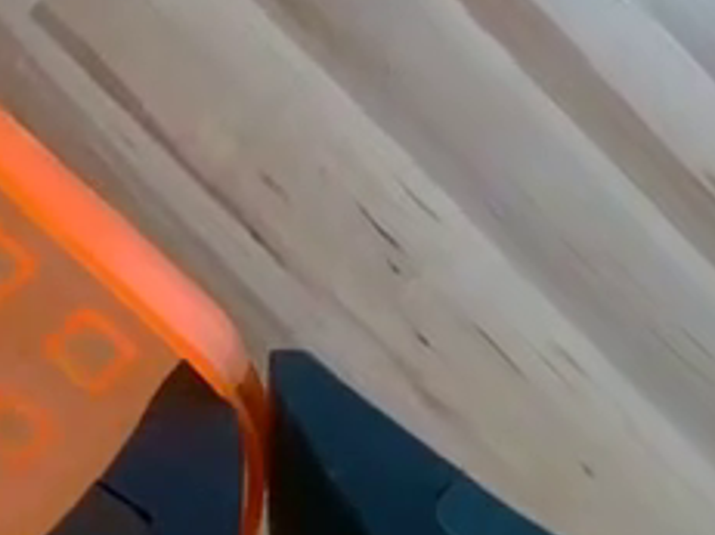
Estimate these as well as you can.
range to the spot at (x=564, y=514) - 279 mm
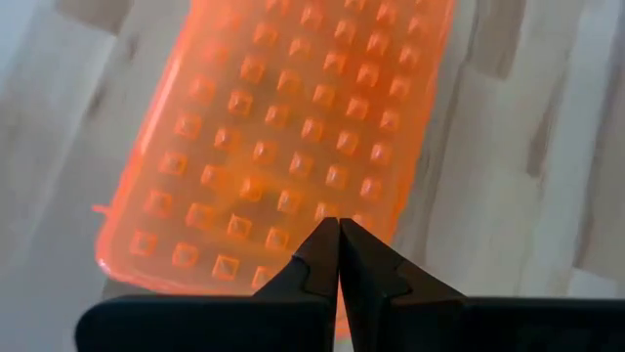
range to the spot at (x=26, y=259) - 173 mm
